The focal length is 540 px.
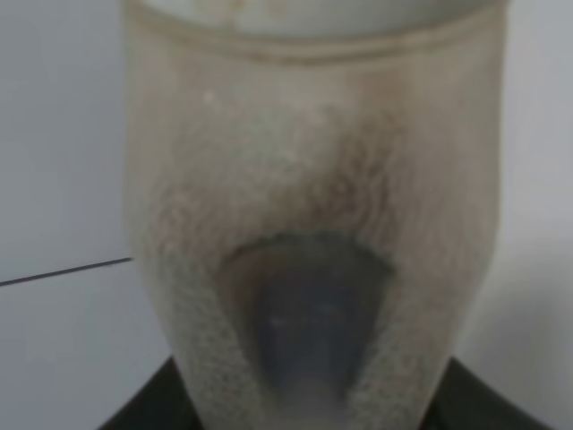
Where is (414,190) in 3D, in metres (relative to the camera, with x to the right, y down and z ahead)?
(0.055, -0.013, 0.246)

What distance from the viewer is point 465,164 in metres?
0.24

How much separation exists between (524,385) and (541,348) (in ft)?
0.06

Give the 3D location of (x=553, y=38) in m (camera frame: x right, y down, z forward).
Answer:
(0.093, -0.063, 0.193)

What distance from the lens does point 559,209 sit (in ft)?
0.66

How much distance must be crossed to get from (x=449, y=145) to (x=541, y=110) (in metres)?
0.05

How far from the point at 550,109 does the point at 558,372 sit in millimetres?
97

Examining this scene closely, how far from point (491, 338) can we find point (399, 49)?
0.442 feet

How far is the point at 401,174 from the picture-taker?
9.75 inches

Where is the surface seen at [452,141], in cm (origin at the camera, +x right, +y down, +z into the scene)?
(7.2, -3.4, 24.4)

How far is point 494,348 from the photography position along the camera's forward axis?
22.8cm

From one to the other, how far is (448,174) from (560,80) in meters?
0.06

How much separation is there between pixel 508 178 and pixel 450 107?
47mm

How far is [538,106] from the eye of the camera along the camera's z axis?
20.2 cm

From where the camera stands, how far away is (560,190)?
0.656 feet

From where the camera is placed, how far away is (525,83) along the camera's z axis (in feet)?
0.67

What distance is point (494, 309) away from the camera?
0.748ft

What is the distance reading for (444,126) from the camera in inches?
9.67
